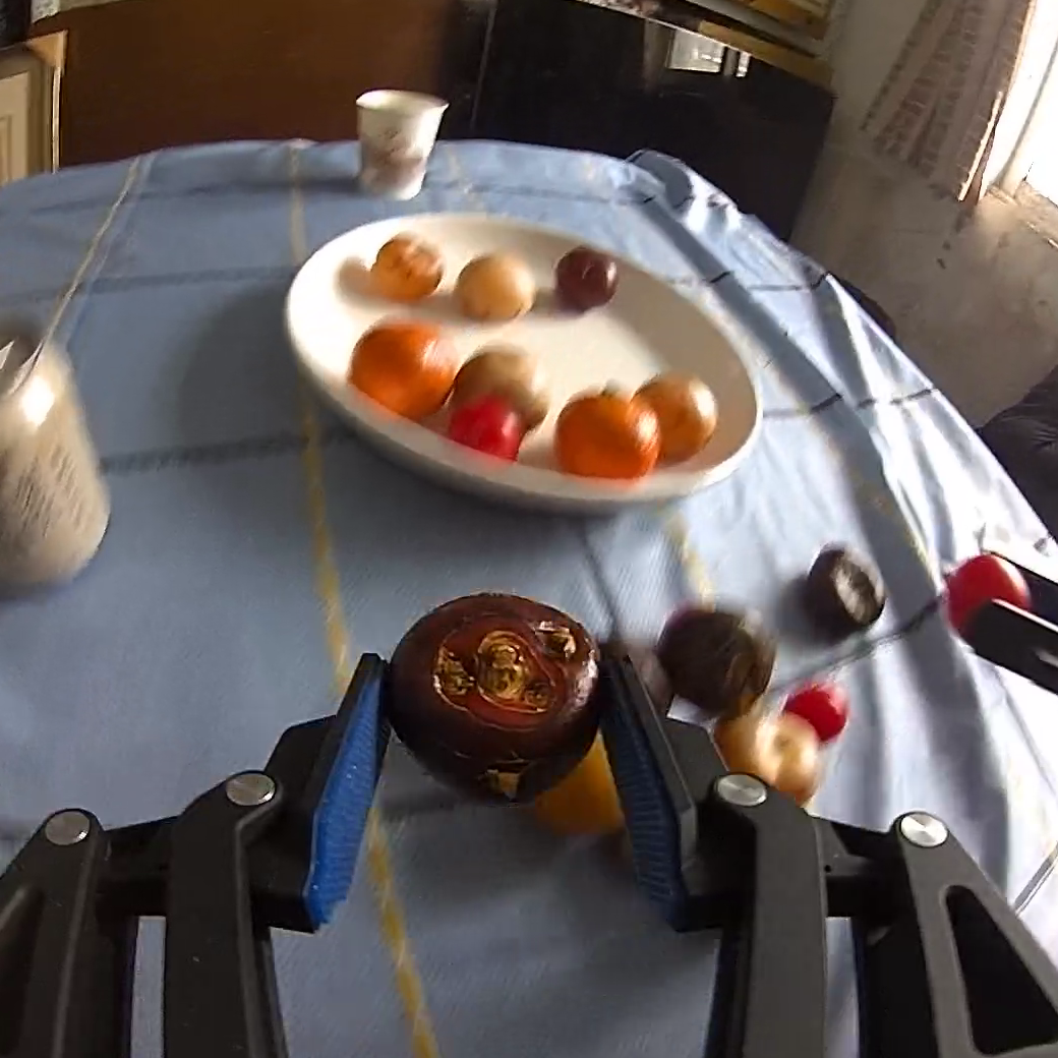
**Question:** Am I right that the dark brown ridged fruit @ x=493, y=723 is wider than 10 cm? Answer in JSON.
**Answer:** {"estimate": false}

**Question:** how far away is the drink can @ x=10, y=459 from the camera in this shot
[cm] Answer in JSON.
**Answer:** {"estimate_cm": 15.2}

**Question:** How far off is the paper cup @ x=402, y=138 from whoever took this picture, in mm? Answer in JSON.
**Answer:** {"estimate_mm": 432}

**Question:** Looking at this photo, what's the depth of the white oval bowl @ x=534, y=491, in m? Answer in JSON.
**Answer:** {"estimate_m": 0.235}

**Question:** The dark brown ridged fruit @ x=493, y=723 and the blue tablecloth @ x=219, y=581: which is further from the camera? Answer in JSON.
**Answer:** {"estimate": "blue tablecloth"}

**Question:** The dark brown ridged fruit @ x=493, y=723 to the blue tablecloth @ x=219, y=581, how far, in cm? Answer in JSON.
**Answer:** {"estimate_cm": 15.4}

